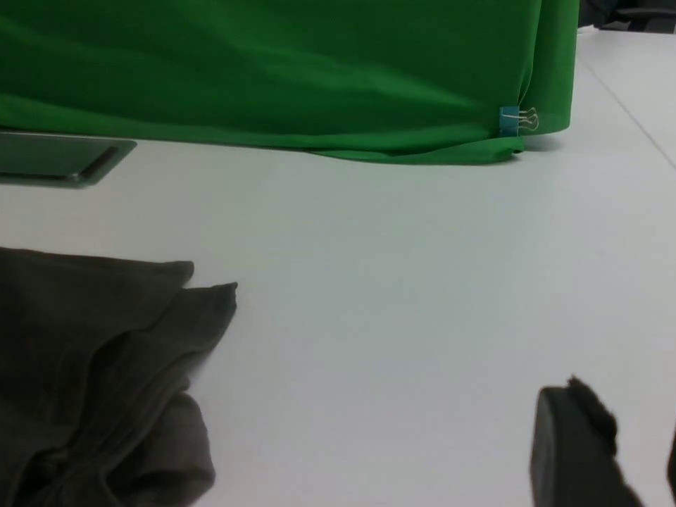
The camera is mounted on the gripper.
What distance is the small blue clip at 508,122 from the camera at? 62.9 cm
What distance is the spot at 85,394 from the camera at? 32.4 cm
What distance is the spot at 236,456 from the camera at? 31.3 cm
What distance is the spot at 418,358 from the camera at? 37.4 cm
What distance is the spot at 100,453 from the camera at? 28.6 cm
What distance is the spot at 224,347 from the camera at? 37.9 cm
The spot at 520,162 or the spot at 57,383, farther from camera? The spot at 520,162
